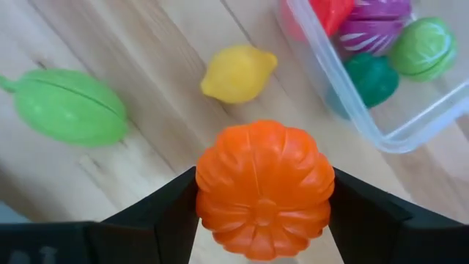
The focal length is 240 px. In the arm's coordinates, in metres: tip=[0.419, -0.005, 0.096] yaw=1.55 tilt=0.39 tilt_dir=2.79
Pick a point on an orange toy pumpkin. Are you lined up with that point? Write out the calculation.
Orange toy pumpkin: pixel (264, 176)
Going straight down, the gripper lands at: (258, 175)
Error right in the picture ≈ -0.005 m (as if seen from straight overhead; perspective puts the point's pixel right of the landing spot)
Error up in the picture ≈ 0.005 m
Picture right, in the arm's axes = (cos(yaw), sin(yaw)) = (cos(1.55), sin(1.55)) = (0.021, 1.000)
Picture up, in the arm's axes = (-sin(yaw), cos(yaw)) = (-1.000, 0.021)
Move = error right × picture right + error up × picture up = -0.005 × (0.021, 1.000) + 0.005 × (-1.000, 0.021) = (-0.005, -0.005) m
Target = tip + move = (0.419, -0.005) + (-0.005, -0.005) = (0.414, -0.010) m
Distance to move = √((-0.005)² + (-0.005)²) = 0.007 m
Lined up (within 0.02 m)? 0.007 < 0.02, so yes
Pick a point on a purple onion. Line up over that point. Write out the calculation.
Purple onion: pixel (368, 37)
Going straight down, the gripper lands at: (258, 175)
Error right in the picture ≈ 0.103 m
Error up in the picture ≈ 0.096 m
Picture right, in the arm's axes = (cos(yaw), sin(yaw)) = (cos(1.55), sin(1.55)) = (0.021, 1.000)
Picture up, in the arm's axes = (-sin(yaw), cos(yaw)) = (-1.000, 0.021)
Move = error right × picture right + error up × picture up = 0.103 × (0.021, 1.000) + 0.096 × (-1.000, 0.021) = (-0.094, 0.105) m
Target = tip + move = (0.419, -0.005) + (-0.094, 0.105) = (0.325, 0.100) m
Distance to move = √((-0.094)² + 0.105²) = 0.141 m
Lined up already (within 0.02 m)? 0.141 ≥ 0.02, so no
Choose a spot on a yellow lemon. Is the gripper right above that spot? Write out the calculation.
Yellow lemon: pixel (242, 66)
Going straight down, the gripper lands at: (258, 175)
Error right in the picture ≈ 0.002 m
Error up in the picture ≈ 0.068 m
Picture right, in the arm's axes = (cos(yaw), sin(yaw)) = (cos(1.55), sin(1.55)) = (0.021, 1.000)
Picture up, in the arm's axes = (-sin(yaw), cos(yaw)) = (-1.000, 0.021)
Move = error right × picture right + error up × picture up = 0.002 × (0.021, 1.000) + 0.068 × (-1.000, 0.021) = (-0.068, 0.003) m
Target = tip + move = (0.419, -0.005) + (-0.068, 0.003) = (0.351, -0.002) m
Distance to move = √((-0.068)² + 0.003²) = 0.068 m
Lined up (within 0.02 m)? 0.068 ≥ 0.02, so no
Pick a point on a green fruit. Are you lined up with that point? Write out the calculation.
Green fruit: pixel (69, 106)
Going straight down, the gripper lands at: (258, 175)
Error right in the picture ≈ -0.108 m
Error up in the picture ≈ 0.038 m
Picture right, in the arm's axes = (cos(yaw), sin(yaw)) = (cos(1.55), sin(1.55)) = (0.021, 1.000)
Picture up, in the arm's axes = (-sin(yaw), cos(yaw)) = (-1.000, 0.021)
Move = error right × picture right + error up × picture up = -0.108 × (0.021, 1.000) + 0.038 × (-1.000, 0.021) = (-0.040, -0.107) m
Target = tip + move = (0.419, -0.005) + (-0.040, -0.107) = (0.379, -0.112) m
Distance to move = √((-0.040)² + (-0.107)²) = 0.114 m
Lined up (within 0.02 m)? 0.114 ≥ 0.02, so no
